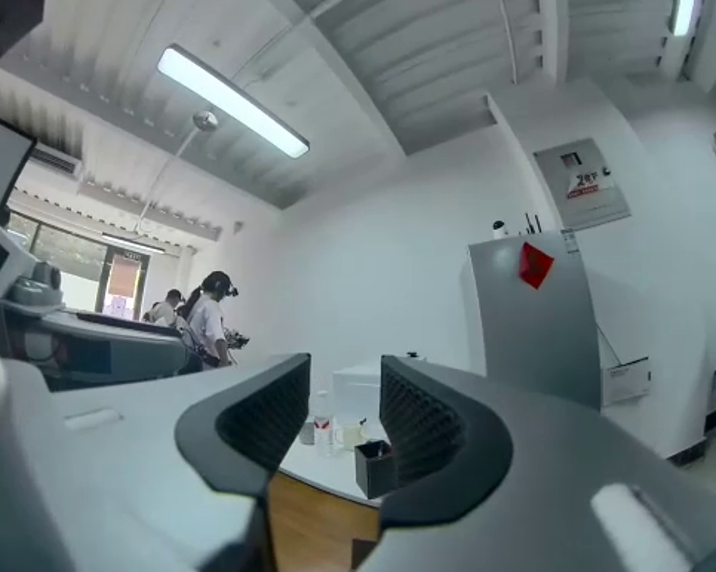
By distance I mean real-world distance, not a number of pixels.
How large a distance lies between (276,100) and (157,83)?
103.0 centimetres

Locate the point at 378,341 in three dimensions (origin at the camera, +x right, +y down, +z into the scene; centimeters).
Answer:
(15.7, 42.0, 169.2)

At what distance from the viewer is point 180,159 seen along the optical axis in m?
1.575

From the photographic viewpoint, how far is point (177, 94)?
3.429ft

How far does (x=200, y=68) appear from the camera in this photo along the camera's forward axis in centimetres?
65.2

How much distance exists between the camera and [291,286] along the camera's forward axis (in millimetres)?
2299

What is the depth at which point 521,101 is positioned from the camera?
1.058m

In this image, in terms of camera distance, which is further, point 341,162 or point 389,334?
point 341,162

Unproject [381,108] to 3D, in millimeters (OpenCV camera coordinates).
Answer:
(219, -1419, 1460)

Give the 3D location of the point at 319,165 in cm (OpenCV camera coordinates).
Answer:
(-40.5, -128.6, 213.2)

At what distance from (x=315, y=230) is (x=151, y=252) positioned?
4.517 meters

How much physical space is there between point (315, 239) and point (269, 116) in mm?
1284

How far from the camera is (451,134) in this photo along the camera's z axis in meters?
1.581

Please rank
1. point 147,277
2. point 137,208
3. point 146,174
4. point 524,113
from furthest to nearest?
point 147,277
point 137,208
point 146,174
point 524,113

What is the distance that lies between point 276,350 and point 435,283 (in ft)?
5.691

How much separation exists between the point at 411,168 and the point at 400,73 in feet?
2.539

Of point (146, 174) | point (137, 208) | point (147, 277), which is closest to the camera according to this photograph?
point (146, 174)

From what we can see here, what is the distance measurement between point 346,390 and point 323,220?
1.732 m

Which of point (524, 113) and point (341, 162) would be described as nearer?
point (524, 113)

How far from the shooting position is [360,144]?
1.862 metres

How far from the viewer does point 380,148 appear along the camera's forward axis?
192.5cm

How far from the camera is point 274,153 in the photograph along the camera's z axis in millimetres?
1918

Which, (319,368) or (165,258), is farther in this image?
(165,258)
